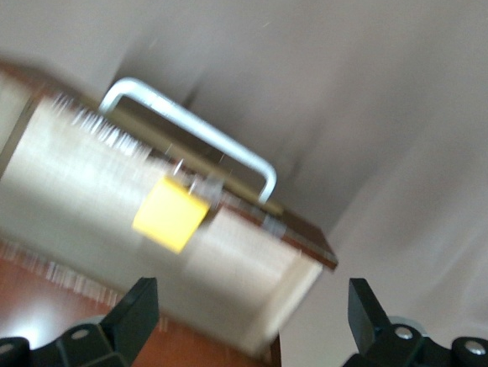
After a vertical flip (top swapped with bottom), which half of the image would the handle @ (131, 88) be in, right or left? left
Right or left: which direction should I push the handle @ (131, 88) to close its gap with the photo's centre line? right
